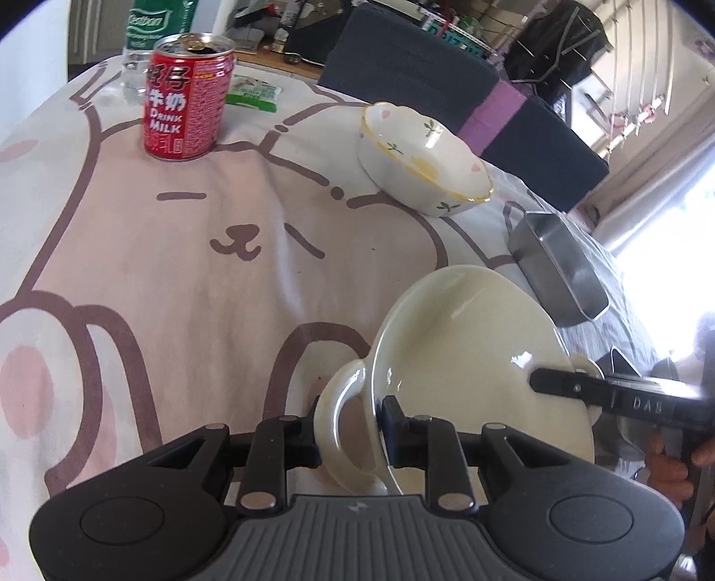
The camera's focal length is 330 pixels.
**What distance is there between point 215,404 and point 469,92?
1) 84.5 cm
2) 41.4 cm
3) 20.3 cm**
1

**What is the depth value of point 214,308?
1) 17.6 cm
2) 11.0 cm**
1

**Looking at this photo, what's the depth of point 371,250?
1) 24.5 cm
2) 53.0 cm
3) 36.0 cm**
1

**Depth of point 469,92 from the viewer?
1) 206.9 cm
2) 139.1 cm
3) 62.9 cm
4) 93.6 cm**
3

**Say whether point 215,404 is located less than 10 cm from the camera that shot this.
1) Yes
2) No**
2

**what depth is point 605,229 at
1) 156.4 cm
2) 219.7 cm**
2

**Point 476,134 or point 357,80: which one is nearer the camera?
1) point 476,134
2) point 357,80**
2

